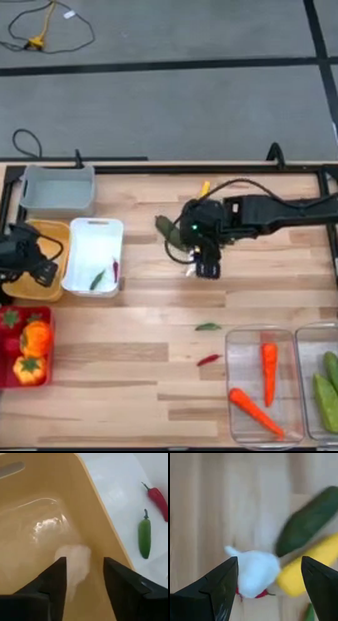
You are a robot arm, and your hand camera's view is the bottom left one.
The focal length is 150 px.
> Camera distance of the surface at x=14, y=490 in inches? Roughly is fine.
7 inches or so.
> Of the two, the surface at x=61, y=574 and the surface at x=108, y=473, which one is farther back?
The more distant is the surface at x=108, y=473.
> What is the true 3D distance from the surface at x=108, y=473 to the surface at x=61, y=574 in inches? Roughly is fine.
My estimate is 8 inches.
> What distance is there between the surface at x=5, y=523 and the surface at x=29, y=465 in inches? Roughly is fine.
My estimate is 3 inches.
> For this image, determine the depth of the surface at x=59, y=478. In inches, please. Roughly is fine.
It's about 7 inches away.
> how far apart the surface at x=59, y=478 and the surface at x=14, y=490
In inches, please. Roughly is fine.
Looks like 2 inches.
